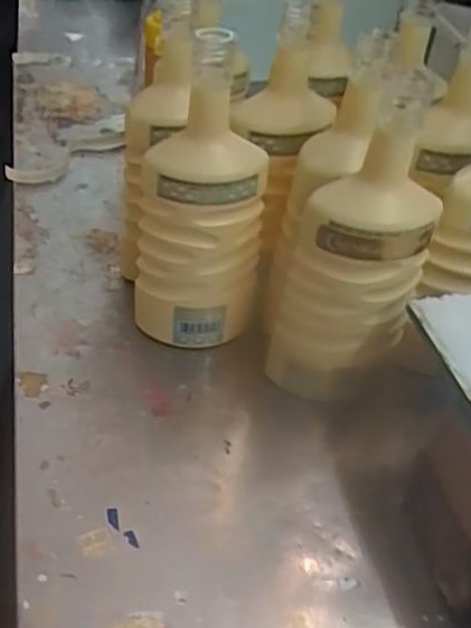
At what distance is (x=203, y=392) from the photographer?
0.56 meters

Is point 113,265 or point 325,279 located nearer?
point 325,279

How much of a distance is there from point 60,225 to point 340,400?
0.37m

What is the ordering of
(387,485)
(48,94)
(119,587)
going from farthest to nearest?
1. (48,94)
2. (387,485)
3. (119,587)

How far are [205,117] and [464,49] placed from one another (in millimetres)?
215

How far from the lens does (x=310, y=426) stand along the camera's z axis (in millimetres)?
550

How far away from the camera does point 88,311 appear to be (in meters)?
0.62

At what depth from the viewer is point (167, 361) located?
59.2cm

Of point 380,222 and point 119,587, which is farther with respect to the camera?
point 380,222

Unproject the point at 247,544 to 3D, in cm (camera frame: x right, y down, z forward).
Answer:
(1.0, 16.6, 44.7)

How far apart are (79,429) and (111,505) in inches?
3.12

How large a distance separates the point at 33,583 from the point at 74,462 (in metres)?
0.11

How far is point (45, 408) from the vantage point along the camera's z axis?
52.2cm

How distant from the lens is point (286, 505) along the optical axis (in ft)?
1.58

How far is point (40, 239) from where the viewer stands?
2.295ft

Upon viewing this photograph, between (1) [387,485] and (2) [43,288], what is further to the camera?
(2) [43,288]

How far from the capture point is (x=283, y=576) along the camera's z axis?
1.413 ft

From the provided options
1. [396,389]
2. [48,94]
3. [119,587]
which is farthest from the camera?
[48,94]

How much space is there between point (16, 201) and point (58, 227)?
2.36 inches

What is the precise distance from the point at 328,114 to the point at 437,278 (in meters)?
0.17

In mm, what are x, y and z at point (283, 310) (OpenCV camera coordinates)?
(39, -1, 548)

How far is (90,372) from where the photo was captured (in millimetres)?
563

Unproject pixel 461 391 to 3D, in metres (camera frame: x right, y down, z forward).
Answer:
(0.145, 0.052, 0.430)
